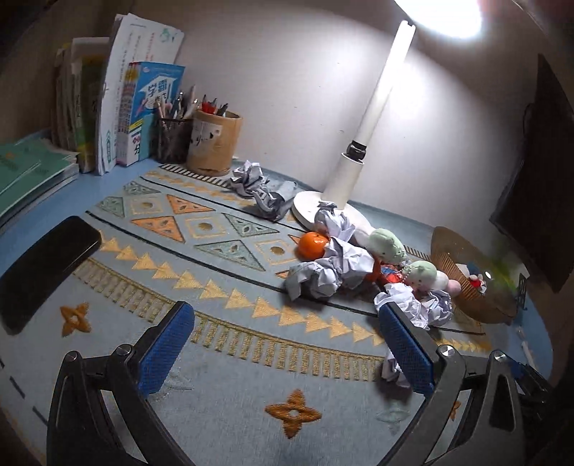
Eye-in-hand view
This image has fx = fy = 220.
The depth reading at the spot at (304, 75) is 34.7 cm.
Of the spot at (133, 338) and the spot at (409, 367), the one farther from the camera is the spot at (133, 338).
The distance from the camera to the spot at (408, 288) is 23.1 cm.
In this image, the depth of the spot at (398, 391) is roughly 16.1 cm.
